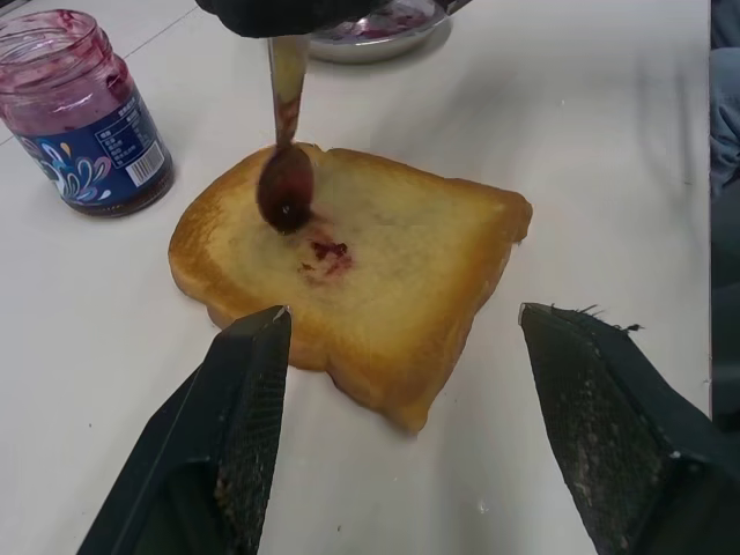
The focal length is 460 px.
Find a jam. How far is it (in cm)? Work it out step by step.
Pixel: (73, 106)
Edges: (20, 140), (134, 85)
Span in the image = √((134 − 20)² + (140 − 85)²) = 127 px
Actual span ≈ 5.3 cm
Depth = focal length × actual span ÷ span in the image = 460 × 5.3 ÷ 127 = 19.2 cm
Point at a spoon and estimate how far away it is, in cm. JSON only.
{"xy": [286, 179], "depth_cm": 17.5}
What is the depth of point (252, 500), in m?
0.07
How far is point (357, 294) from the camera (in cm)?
17.0
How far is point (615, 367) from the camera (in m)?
0.07
